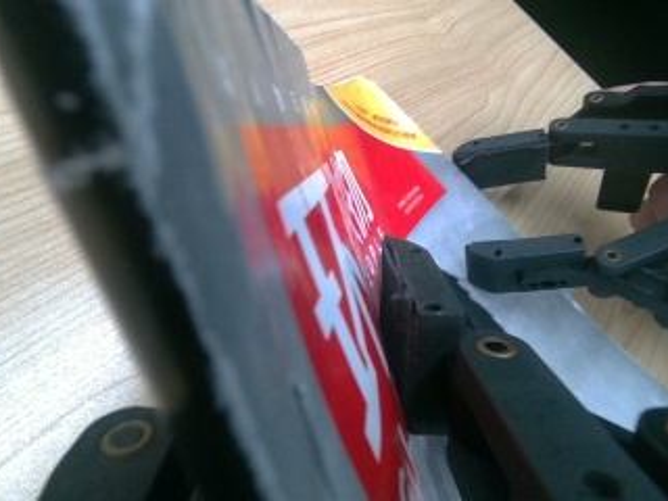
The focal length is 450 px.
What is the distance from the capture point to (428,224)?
0.194 meters

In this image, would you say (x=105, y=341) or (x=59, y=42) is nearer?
(x=59, y=42)

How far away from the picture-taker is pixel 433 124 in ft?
0.793

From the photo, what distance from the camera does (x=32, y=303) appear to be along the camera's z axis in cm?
12.0

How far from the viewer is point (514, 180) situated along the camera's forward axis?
0.699 ft

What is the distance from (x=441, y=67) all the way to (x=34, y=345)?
0.248 meters

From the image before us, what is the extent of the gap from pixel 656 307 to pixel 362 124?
129 mm

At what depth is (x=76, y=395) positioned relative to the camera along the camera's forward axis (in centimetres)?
11.6

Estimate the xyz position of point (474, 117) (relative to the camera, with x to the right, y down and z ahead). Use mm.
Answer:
(80, -76, 261)

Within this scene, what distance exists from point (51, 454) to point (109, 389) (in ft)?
0.064

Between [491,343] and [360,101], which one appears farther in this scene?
[360,101]

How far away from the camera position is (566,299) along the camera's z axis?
216mm

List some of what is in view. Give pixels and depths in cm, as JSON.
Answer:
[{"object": "cover", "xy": [395, 178], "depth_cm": 19.6}]

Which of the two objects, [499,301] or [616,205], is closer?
[499,301]

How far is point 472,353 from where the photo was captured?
0.070 meters

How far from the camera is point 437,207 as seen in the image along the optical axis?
20.0 cm

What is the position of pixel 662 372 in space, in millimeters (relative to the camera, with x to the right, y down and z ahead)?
(160, 59, 225)

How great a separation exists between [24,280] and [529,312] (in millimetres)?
190
